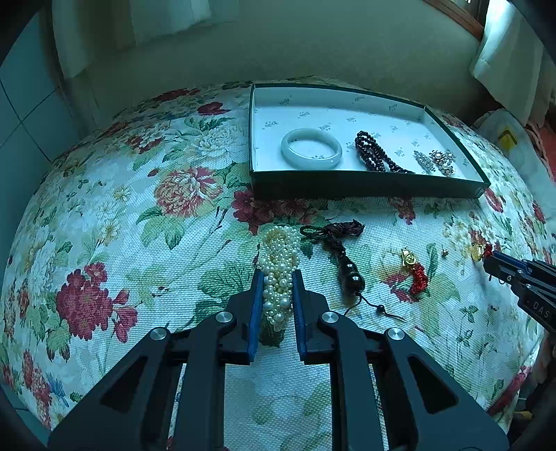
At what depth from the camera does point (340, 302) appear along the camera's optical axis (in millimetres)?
144

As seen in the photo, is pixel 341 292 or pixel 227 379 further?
pixel 341 292

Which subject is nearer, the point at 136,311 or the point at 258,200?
the point at 136,311

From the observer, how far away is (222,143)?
24.3 cm

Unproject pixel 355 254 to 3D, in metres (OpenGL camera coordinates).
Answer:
(0.064, -0.025, -0.167)

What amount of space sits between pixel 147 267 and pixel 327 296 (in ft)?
0.479

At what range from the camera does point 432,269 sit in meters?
0.158

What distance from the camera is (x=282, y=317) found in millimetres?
110

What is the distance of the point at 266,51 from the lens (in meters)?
0.406

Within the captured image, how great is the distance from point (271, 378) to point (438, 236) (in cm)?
20.4

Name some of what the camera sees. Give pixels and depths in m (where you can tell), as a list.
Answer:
- dark green tray [365, 186]: 0.185 m
- pale jade bangle [311, 148]
- brown cord pendant [351, 271]

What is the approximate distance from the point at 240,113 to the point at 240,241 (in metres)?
0.215

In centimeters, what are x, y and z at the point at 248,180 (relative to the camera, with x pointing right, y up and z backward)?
(-2.8, 4.3, -20.7)

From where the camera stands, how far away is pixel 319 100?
30.4 centimetres

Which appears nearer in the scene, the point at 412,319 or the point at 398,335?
the point at 398,335

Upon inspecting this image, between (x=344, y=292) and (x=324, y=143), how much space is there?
18.0cm

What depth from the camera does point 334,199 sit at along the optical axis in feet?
0.649

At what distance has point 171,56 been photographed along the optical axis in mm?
362
